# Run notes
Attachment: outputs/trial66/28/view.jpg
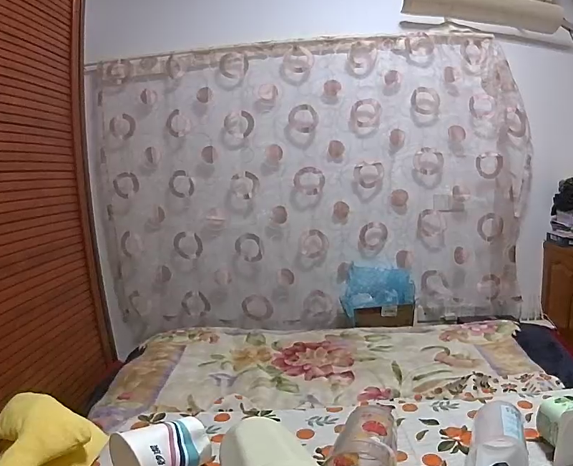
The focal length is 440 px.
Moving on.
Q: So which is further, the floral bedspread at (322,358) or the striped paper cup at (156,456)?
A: floral bedspread
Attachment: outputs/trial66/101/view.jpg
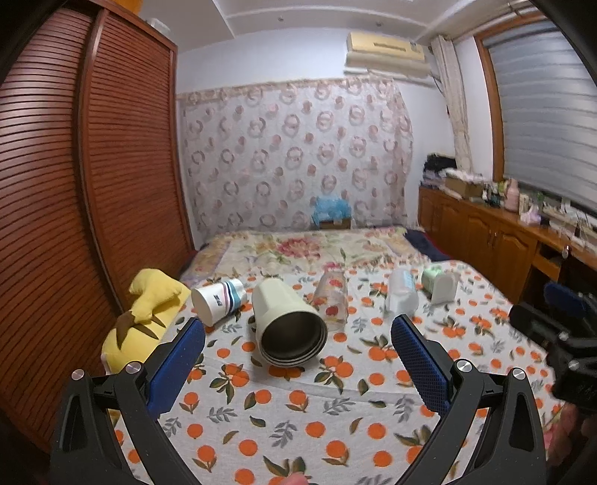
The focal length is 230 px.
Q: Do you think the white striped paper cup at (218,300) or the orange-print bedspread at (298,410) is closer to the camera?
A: orange-print bedspread
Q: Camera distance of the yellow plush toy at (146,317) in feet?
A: 1.6
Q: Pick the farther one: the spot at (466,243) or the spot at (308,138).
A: spot at (308,138)
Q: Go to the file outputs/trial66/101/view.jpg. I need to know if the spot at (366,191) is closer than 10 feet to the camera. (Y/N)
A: Y
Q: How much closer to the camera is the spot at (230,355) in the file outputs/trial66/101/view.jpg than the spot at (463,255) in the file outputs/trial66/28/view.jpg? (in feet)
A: 6.2
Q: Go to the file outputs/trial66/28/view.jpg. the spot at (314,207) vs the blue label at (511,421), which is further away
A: spot at (314,207)
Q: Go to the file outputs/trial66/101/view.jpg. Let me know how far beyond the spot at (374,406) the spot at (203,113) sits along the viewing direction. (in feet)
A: 5.2
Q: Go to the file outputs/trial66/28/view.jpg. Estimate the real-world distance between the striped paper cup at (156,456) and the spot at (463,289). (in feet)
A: 7.0
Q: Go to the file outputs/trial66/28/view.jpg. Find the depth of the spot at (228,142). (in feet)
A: 7.3
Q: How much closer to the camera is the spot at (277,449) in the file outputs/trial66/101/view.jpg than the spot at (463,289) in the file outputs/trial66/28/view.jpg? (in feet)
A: 6.6
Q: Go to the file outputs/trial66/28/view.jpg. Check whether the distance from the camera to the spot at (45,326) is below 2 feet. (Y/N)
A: N
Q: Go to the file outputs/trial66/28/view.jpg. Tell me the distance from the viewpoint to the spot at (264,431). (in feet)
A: 1.1
